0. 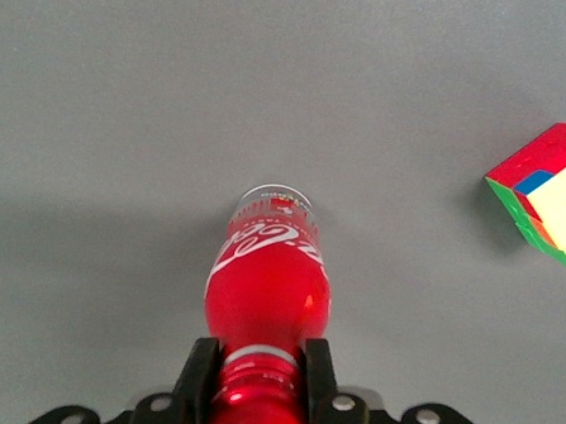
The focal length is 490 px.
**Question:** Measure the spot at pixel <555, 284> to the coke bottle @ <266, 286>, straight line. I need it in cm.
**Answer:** 24.4cm

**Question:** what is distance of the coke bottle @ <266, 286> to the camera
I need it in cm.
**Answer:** 16.9cm

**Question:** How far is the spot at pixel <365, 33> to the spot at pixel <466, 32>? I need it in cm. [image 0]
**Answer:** 6.0cm

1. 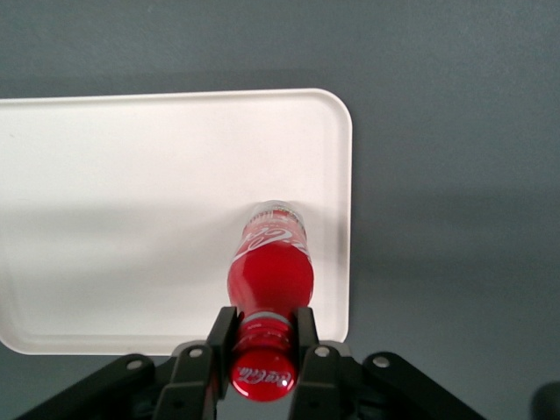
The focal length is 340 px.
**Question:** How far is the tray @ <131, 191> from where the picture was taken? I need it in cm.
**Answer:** 32.9cm

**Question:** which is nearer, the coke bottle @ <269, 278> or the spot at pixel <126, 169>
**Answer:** the coke bottle @ <269, 278>

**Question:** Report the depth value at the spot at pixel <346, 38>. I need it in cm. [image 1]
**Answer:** 29.0cm

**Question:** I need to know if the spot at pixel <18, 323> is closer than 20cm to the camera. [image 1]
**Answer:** no

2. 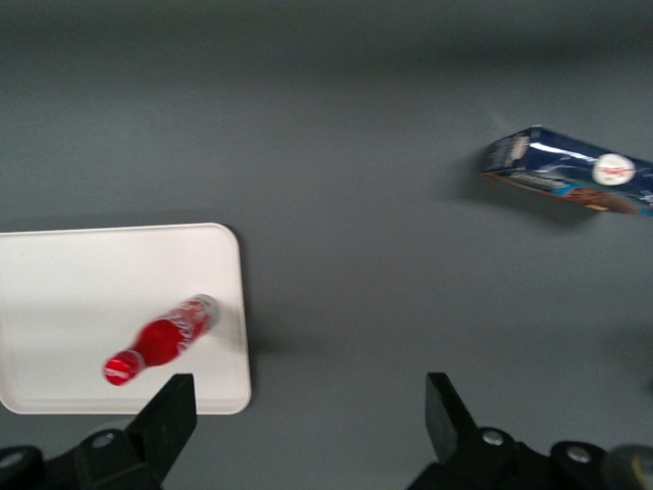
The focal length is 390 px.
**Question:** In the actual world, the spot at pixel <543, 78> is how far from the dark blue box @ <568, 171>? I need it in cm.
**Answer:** 17.2cm

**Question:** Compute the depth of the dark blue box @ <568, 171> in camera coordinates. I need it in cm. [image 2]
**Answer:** 36.8cm

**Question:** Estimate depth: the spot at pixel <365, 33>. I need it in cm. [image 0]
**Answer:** 27.8cm

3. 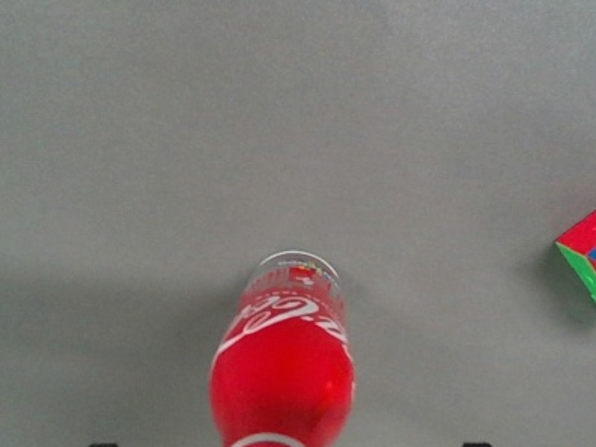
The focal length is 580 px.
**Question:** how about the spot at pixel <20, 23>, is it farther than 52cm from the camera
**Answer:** no

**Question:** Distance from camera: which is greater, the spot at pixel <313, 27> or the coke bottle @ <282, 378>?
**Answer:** the spot at pixel <313, 27>

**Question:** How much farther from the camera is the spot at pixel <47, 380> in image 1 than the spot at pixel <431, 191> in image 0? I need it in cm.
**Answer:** 8.5cm

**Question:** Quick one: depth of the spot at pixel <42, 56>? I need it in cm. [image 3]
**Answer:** 29.4cm

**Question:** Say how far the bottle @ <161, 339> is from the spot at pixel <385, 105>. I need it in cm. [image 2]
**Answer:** 37.4cm

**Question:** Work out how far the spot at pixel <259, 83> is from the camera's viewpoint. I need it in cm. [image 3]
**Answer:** 29.6cm

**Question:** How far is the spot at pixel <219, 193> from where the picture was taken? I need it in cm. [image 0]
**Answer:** 30.1cm

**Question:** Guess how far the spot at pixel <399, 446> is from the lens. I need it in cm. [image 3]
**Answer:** 32.9cm

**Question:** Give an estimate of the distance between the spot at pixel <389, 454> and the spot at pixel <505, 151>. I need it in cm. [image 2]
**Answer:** 42.6cm

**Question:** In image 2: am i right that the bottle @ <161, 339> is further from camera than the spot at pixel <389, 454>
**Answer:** no

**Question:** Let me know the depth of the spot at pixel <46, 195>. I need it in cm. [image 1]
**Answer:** 33.3cm

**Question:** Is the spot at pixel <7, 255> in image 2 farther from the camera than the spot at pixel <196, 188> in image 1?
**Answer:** yes

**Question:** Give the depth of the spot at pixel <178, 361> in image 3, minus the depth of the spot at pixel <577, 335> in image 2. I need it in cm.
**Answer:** -18.8cm

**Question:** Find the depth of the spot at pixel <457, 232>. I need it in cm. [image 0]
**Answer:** 31.3cm

